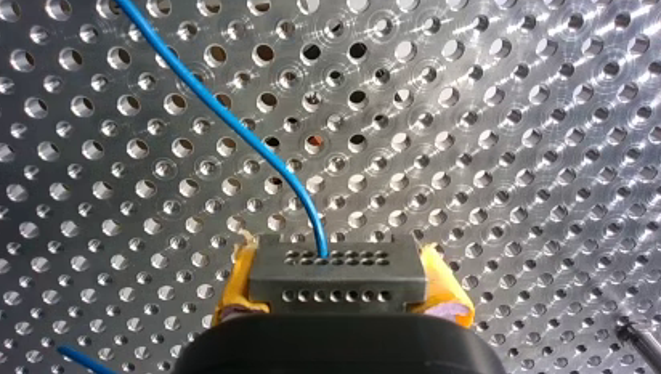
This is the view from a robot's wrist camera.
Input: Is the spot at pixel (39, 292) or is the grey connector block at (337, 283) the farther one from the camera?
Output: The spot at pixel (39, 292).
Input: What's the z-distance of the spot at pixel (279, 256) from the camera? A rough figure will do.
Output: ~12 cm.
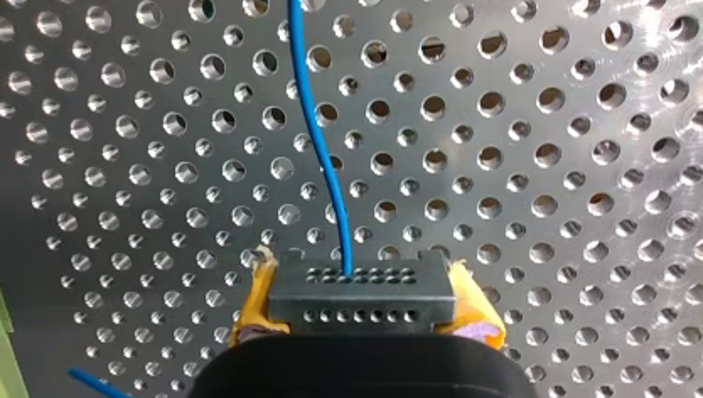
Input: Is the perforated table at (582, 166) or is the spot at pixel (474, 316) the farther one from the camera?
Output: The perforated table at (582, 166).
Input: What's the z-distance of the dark connector at (361, 289) from the camera? A rough figure will do.
Output: ~11 cm.
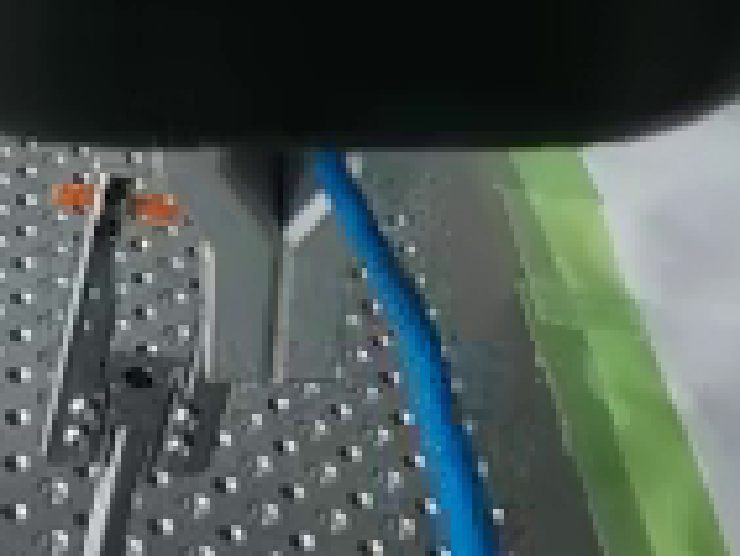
Input: Is the spot at pixel (149, 401) or is the spot at pixel (322, 527) the farther one from the camera?
Output: The spot at pixel (322, 527).
Input: What's the z-distance of the spot at pixel (579, 511) from the camera? A rough figure will do.
Output: ~49 cm.
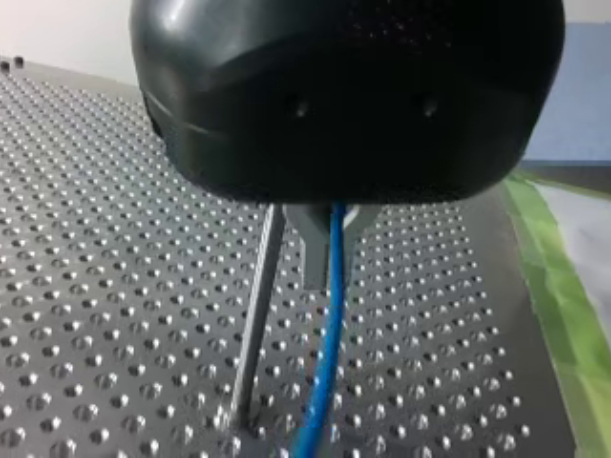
Input: Is the spot at pixel (111, 359) or is the post at (256, 315) the farther one from the camera?
Output: The spot at pixel (111, 359).
Input: What's the z-distance of the spot at pixel (484, 315) from the camera? A rough figure will do.
Output: ~36 cm.
